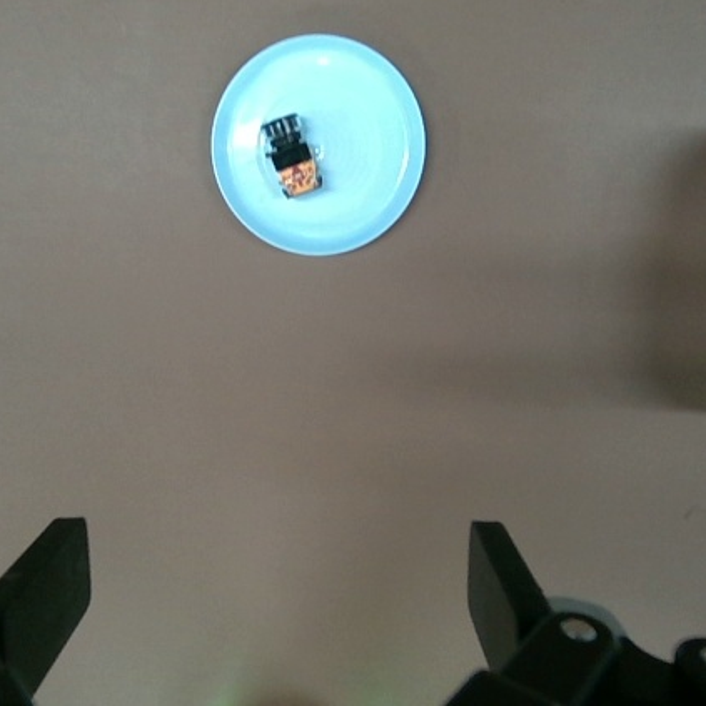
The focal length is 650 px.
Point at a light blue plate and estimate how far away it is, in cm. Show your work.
Location: (353, 100)
Edges: (318, 35), (318, 254)
Apparent size = 254 - 35 = 219 px
True size: about 18.7 cm
Distance = focal length * true size / apparent size = 650 * 18.7 / 219 = 55.5 cm
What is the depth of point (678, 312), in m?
0.591
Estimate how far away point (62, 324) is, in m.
0.624
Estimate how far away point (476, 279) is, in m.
0.595
